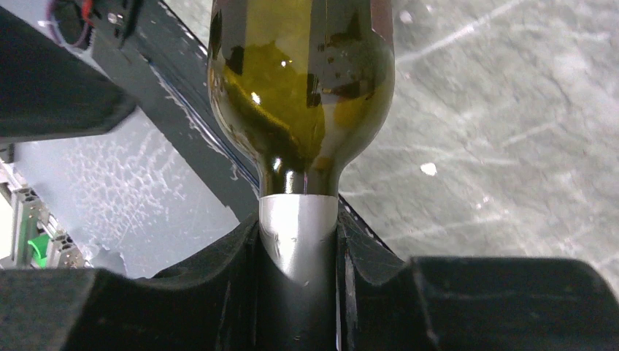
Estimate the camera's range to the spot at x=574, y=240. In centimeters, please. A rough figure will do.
20
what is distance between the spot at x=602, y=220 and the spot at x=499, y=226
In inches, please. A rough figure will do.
2
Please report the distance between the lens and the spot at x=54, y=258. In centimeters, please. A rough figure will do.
57
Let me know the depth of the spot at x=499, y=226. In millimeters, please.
223
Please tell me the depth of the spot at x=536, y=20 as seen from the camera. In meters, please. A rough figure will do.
0.18
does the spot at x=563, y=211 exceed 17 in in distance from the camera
Nope.
